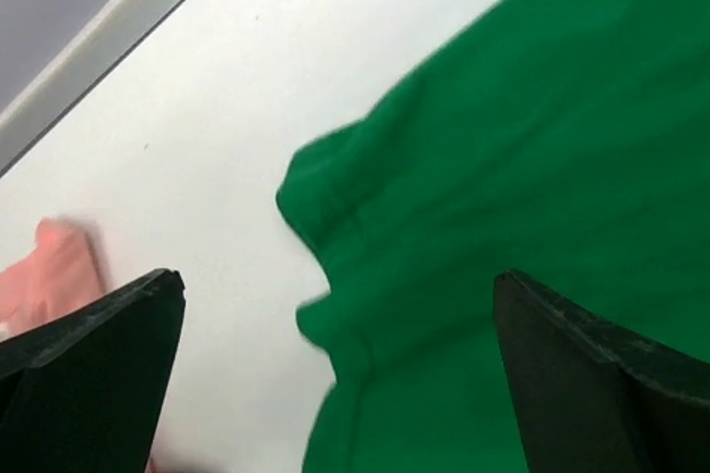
the green cloth at (617, 138) left or right of hand:
right
gripper lateral delta to the pale salmon-pink cloth t-shirt at (56, 280):
150 millimetres to the left
camera range to the green cloth at (617, 138):
202 millimetres
